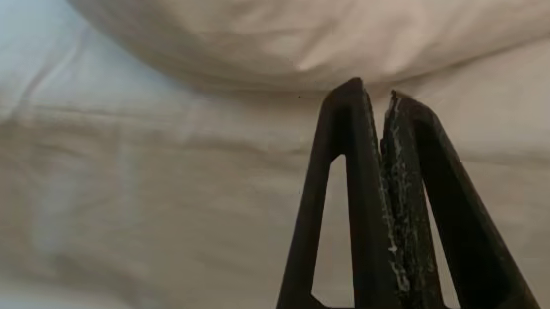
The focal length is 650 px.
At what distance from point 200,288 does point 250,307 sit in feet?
0.12

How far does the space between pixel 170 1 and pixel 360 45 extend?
0.10 metres

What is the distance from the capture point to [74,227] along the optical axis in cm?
45.4

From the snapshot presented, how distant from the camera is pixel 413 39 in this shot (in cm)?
34.2

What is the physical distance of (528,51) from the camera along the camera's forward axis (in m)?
0.37

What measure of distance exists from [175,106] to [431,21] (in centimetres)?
15.5

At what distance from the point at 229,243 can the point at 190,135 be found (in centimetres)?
8.7

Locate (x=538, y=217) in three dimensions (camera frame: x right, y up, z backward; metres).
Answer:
(0.159, -0.038, -0.380)

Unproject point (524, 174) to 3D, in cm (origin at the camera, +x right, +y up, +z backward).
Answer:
(14.5, -1.2, -36.8)

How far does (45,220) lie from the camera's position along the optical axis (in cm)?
46.1

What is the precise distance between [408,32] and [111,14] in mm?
152

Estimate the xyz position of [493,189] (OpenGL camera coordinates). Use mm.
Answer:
(129, -21, -376)

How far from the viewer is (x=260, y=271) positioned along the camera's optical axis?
1.472ft

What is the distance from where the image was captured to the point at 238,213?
0.42 meters

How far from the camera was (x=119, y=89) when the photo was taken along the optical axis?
0.39 meters

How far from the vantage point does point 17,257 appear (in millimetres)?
498

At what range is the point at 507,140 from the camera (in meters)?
0.36
